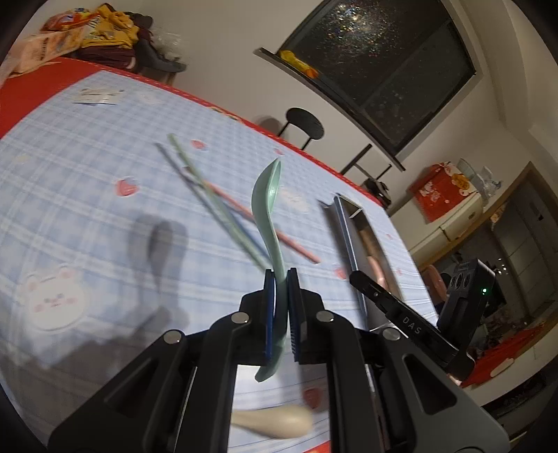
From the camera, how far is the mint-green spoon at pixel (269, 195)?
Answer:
5.1 inches
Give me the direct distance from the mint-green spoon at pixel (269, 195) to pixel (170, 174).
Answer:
6.9 inches
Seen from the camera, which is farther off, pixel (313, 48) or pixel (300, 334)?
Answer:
Pixel (313, 48)
